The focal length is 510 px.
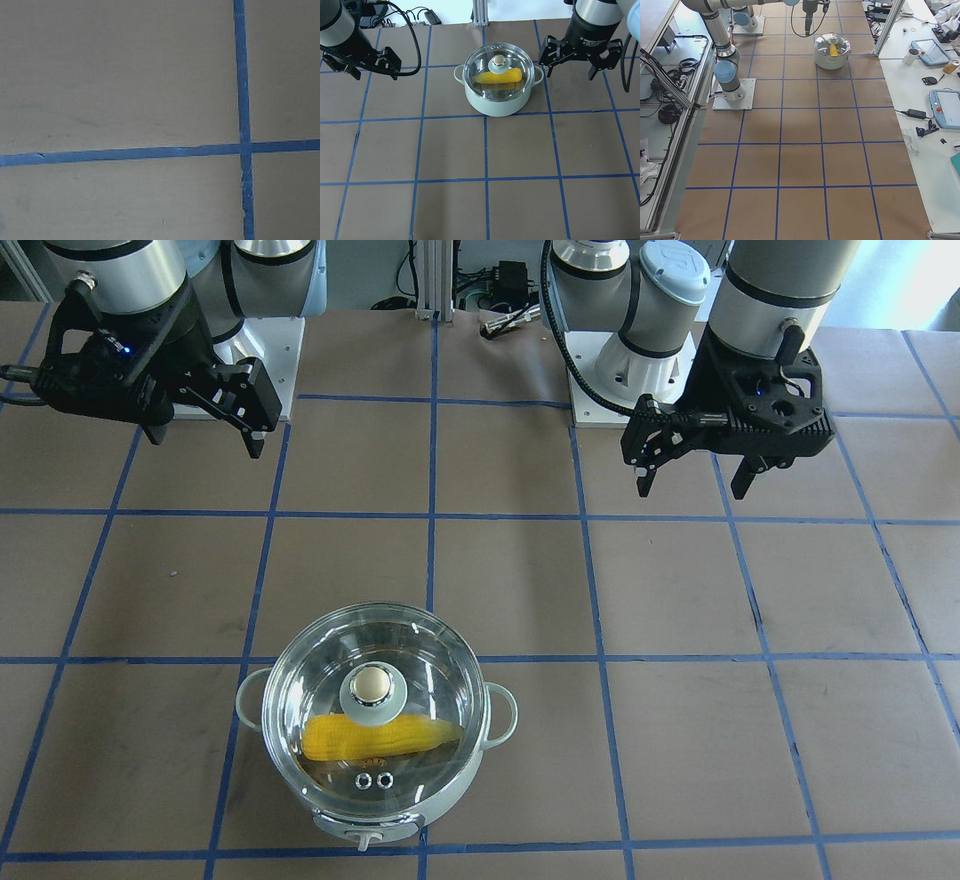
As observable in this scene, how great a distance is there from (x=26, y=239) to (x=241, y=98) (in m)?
0.238

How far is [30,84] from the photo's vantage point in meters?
0.484

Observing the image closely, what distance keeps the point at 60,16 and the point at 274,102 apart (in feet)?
0.687

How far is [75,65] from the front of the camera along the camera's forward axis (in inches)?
18.85

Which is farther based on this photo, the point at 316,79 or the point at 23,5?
the point at 23,5

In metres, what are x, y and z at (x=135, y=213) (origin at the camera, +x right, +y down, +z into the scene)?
(-0.022, 0.087, 0.471)

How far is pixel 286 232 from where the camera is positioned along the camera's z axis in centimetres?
45.4

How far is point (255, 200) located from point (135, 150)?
0.118 meters

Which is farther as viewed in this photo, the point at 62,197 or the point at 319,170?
the point at 62,197

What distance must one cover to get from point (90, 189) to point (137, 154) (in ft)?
0.180

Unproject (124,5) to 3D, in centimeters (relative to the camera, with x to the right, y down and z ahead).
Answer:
(-3.1, -10.4, 47.3)

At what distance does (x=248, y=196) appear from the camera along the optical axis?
459 millimetres

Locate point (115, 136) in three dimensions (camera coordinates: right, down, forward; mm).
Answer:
(-40, 15, 474)

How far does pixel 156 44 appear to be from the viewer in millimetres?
470

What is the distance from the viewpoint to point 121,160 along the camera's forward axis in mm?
473

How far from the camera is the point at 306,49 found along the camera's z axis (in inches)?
17.83

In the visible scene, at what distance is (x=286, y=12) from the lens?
45.5 cm

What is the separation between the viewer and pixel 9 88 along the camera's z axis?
486 millimetres

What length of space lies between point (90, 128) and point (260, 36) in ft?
0.577

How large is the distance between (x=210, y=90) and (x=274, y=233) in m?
0.143
